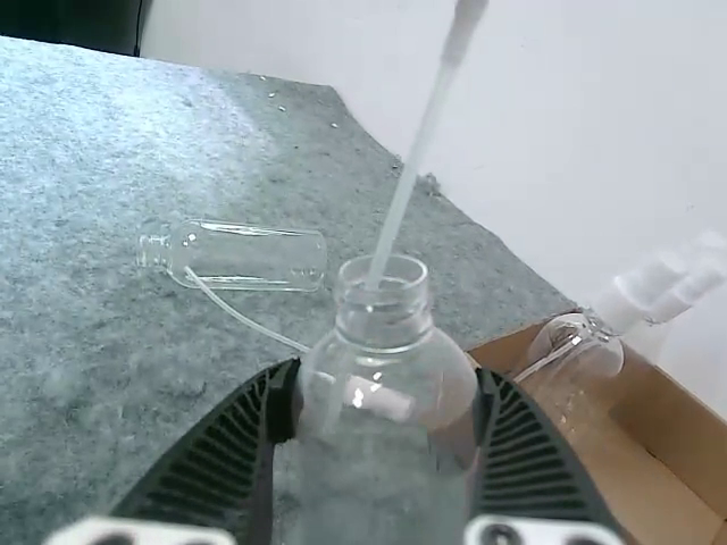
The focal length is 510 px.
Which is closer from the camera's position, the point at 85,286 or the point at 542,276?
the point at 85,286

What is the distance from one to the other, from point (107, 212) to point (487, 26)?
43.5 cm

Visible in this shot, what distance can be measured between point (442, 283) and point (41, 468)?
320 mm

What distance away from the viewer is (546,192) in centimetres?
53.0

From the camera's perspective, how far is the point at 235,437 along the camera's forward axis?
3.79 inches

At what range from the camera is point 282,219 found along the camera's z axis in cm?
43.4

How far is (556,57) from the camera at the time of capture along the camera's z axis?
0.510 m

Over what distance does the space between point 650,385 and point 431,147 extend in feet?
1.265

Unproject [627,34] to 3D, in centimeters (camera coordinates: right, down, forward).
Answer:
(22.6, -21.4, 45.9)

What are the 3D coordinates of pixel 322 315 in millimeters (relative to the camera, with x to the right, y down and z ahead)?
(-36, 29, 349)

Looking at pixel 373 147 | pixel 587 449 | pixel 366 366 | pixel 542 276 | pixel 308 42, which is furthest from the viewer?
pixel 308 42

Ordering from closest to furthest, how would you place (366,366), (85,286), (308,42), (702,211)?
(366,366)
(85,286)
(702,211)
(308,42)

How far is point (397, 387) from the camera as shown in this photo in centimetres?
11.0

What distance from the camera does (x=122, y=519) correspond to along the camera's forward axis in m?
0.074

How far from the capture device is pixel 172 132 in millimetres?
493

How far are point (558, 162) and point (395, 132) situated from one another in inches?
9.25

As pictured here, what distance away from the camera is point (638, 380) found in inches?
14.05

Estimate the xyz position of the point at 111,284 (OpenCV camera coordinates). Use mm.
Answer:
(-153, 7, 300)

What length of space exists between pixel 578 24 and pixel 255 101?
1.241 feet

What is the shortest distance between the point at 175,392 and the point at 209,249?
0.433 feet

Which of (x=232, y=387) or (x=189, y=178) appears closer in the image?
(x=232, y=387)

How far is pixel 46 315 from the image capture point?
0.871 feet

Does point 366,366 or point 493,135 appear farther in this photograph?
point 493,135
